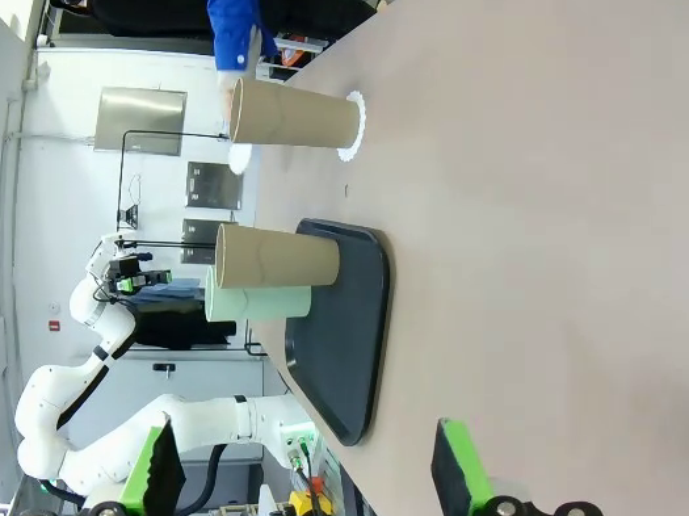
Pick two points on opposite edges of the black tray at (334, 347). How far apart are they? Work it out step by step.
Physical size ≈ 26.1 cm
Edge pixels: (325, 419), (347, 224)
Apparent size = sqrt((347 - 325)^2 + (419 - 224)^2) = 196 px
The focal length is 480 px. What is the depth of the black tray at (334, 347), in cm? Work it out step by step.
Distance from the camera = focal length * physical size / apparent size = 480 * 26.1 / 196 = 63.9 cm
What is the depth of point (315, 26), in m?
2.18
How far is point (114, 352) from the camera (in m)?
1.15
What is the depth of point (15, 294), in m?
3.84
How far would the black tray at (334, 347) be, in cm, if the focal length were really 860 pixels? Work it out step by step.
Distance from the camera = focal length * physical size / apparent size = 860 * 26.1 / 196 = 114.5 cm
